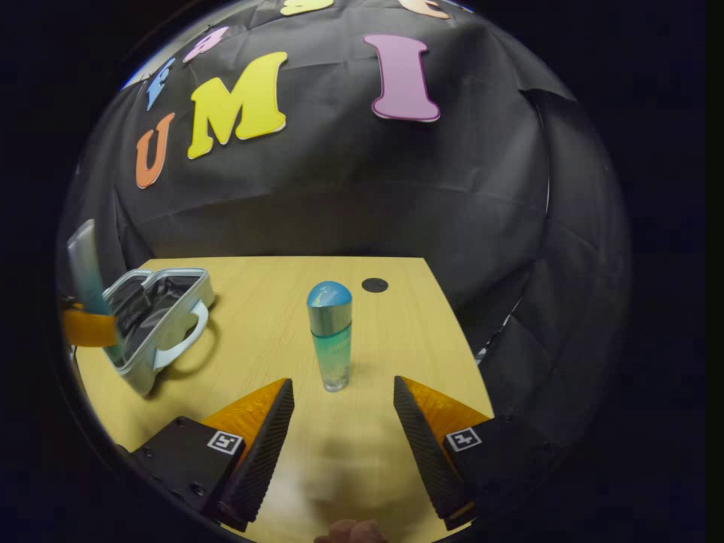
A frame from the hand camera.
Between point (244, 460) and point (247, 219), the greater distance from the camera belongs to point (247, 219).
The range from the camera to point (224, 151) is 54.0 centimetres.
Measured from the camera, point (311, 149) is 56.5 centimetres away.
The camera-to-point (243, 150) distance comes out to 54.6 centimetres.
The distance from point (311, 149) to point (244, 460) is 67.6 centimetres.
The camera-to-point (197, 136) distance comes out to 49.9 centimetres.
